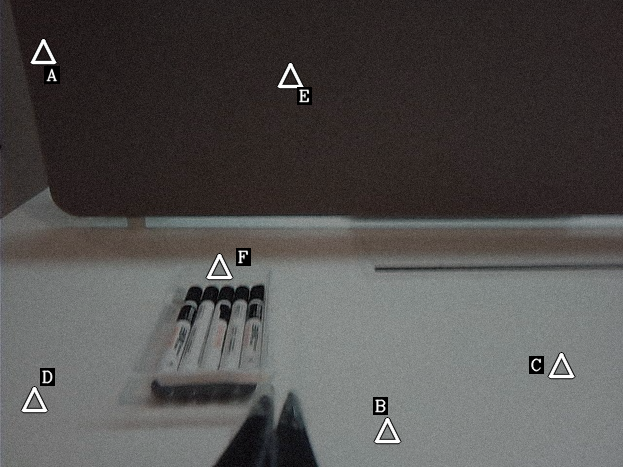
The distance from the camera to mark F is 53.3 cm.
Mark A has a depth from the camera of 50.0 cm.
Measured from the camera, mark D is 32.8 cm away.
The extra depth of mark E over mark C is 15.3 cm.
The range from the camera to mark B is 31.2 cm.
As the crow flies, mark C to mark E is 41.9 cm.
